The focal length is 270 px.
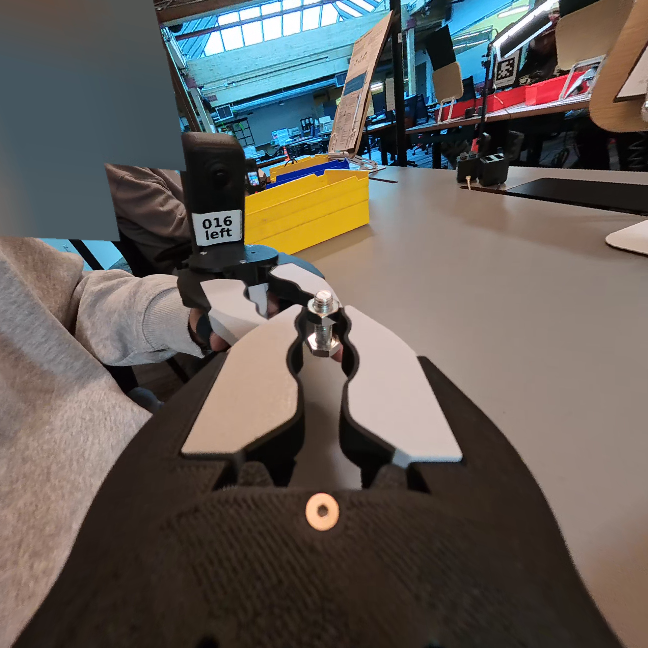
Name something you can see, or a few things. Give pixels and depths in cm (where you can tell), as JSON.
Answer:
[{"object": "black mat", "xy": [578, 192], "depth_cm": 47.2}, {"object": "silver bolt", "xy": [322, 331], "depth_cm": 14.8}, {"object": "blue bin", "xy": [308, 171]}]

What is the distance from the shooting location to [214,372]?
0.087 metres

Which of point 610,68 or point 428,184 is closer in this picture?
point 610,68

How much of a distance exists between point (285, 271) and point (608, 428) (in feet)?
0.782

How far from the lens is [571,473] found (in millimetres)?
157

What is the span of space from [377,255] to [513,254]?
19.3cm

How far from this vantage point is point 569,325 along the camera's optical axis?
24.4 centimetres

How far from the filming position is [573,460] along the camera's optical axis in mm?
162

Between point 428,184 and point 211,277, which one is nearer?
point 211,277

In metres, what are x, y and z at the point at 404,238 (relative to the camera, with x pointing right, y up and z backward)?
(0.146, 0.154, -0.493)

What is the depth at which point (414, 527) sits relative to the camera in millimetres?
49

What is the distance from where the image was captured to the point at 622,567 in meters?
0.124

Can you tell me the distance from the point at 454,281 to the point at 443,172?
682 mm

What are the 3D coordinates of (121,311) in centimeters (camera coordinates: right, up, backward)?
(-23.0, 1.4, -30.9)

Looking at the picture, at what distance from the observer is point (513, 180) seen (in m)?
0.615

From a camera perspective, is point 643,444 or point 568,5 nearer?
point 643,444

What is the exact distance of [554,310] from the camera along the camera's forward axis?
10.38 inches

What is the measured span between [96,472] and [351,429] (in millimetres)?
254
